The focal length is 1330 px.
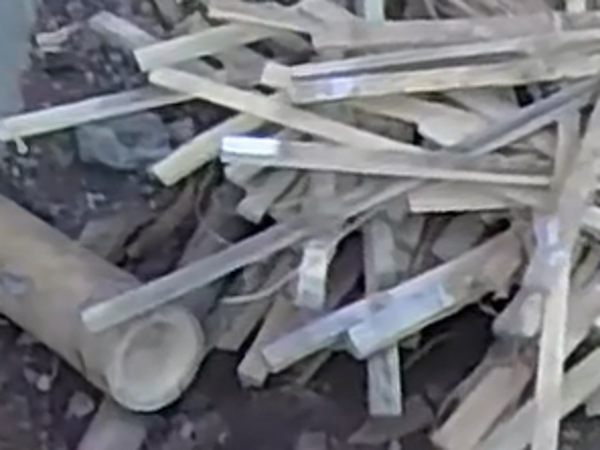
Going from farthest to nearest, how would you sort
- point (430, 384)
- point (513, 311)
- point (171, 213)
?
point (171, 213) > point (430, 384) > point (513, 311)

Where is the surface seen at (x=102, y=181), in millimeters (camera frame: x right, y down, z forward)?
(-184, -40, 1224)

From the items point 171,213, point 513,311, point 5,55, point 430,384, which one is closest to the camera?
point 513,311

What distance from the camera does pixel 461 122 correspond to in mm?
928

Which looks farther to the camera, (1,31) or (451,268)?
(1,31)

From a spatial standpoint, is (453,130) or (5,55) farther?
(5,55)

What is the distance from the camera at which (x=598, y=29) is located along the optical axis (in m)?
0.93

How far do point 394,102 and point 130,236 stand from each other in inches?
12.23

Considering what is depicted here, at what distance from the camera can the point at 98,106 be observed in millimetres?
1111

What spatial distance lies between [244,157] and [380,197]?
0.12 m

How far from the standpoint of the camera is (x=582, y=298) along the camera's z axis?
838mm

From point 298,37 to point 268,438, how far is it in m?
0.33

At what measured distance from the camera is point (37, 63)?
1.33m

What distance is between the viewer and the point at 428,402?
97.2cm

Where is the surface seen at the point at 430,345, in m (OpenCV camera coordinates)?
(0.100, 0.092, 1.023)

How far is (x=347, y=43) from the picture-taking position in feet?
3.16

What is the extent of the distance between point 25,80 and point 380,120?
1.626 ft

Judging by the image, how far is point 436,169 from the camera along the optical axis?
87.9 cm

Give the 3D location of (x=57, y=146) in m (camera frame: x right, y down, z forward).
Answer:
(-0.230, -0.074, 1.251)

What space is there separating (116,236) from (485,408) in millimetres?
400

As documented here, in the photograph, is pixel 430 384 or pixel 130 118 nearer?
pixel 430 384

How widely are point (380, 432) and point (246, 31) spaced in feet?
1.12

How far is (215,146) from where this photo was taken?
1004 mm
